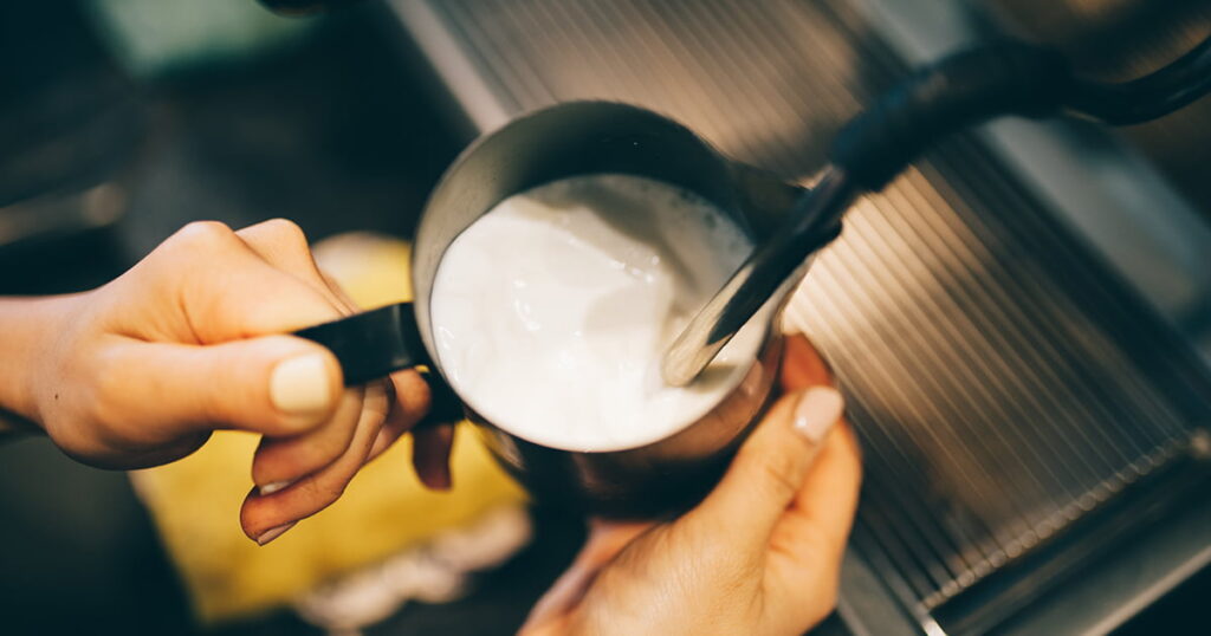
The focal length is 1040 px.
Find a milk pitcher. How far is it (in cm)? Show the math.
Pixel: (535, 167)
Opposite edges: (542, 112), (625, 517)
Span in the image = sqrt((625 - 542)^2 + (517 - 112)^2) = 413 px
Physical span: about 10.5 cm
Depth = focal length * physical span / span in the image = 1040 * 10.5 / 413 = 26.4 cm
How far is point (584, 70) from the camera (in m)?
0.373
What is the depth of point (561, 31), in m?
0.383
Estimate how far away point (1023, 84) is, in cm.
18.5
